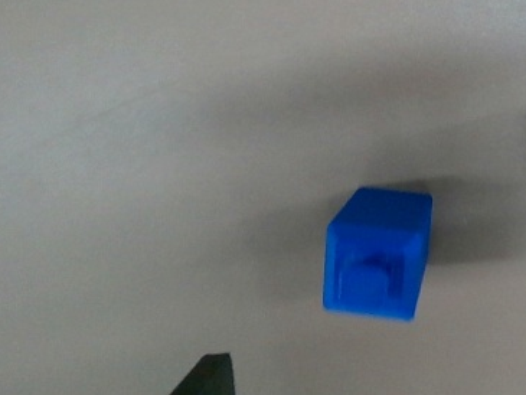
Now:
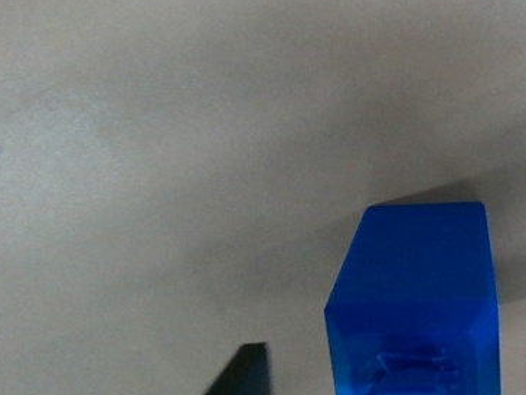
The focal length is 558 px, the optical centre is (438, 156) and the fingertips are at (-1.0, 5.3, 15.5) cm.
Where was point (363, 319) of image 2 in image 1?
[348, 234]
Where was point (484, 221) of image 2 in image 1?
[430, 204]
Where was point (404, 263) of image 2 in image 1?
[376, 214]
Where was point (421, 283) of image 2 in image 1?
[383, 222]
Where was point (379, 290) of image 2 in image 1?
[360, 222]
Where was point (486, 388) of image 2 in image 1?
[408, 286]
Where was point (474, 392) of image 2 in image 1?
[400, 286]
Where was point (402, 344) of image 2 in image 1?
[366, 251]
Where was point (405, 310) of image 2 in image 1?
[372, 232]
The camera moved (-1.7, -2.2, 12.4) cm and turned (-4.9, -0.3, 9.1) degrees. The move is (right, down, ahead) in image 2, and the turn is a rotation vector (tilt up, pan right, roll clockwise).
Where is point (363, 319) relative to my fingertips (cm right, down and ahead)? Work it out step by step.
Same point in image 1: (348, 234)
Lens distortion: small
Without the rotation = (348, 234) rotated by (4.9, 0.3, -9.1) degrees = (361, 199)
Shift in y = 199 - 319 = -120 px
Pixels from centre = 199 - 156 = 43 px
Depth = (focal length * move down - pixels from centre * move ahead) / shift = (558 * (-2.2) - 43 * 12.4) / (-120) = (-1227.6 - 533.2) / (-120) = -1760.8 / (-120) = 14.7 cm
Right of the camera = (x - centre x) * depth / focal length = (363 - 438) * 14.7 / 558 = -2.0 cm
Down from the camera = (y - centre y) * depth / focal length = (319 - 156) * 14.7 / 558 = 4.3 cm
From the fingertips = (right, down, depth) - fingertips = (-2.0, 4.3, 14.7) - (-1.0, 5.3, 15.5) = (-1.0, -1.0, -0.8) cm
If I closed now, would that point be between the fingertips? maybe
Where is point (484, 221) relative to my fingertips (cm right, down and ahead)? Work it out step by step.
Same point in image 1: (430, 204)
Lens distortion: small
Without the rotation = (430, 204) rotated by (4.9, 0.3, -9.1) degrees = (437, 157)
Shift in y = 157 - 221 = -64 px
Pixels from centre = 157 - 156 = 1 px
Depth = (focal length * move down - pixels from centre * move ahead) / shift = (558 * (-2.2) - 1 * 12.4) / (-64) = (-1227.6 - 12.4) / (-64) = -1240 / (-64) = 19.4 cm
Right of the camera = (x - centre x) * depth / focal length = (484 - 438) * 19.4 / 558 = 1.6 cm
Down from the camera = (y - centre y) * depth / focal length = (221 - 156) * 19.4 / 558 = 2.3 cm
From the fingertips = (right, down, depth) - fingertips = (1.6, 2.3, 19.4) - (-1.0, 5.3, 15.5) = (2.6, -3.0, 3.9) cm
If I closed now, would that point be between the fingertips? no
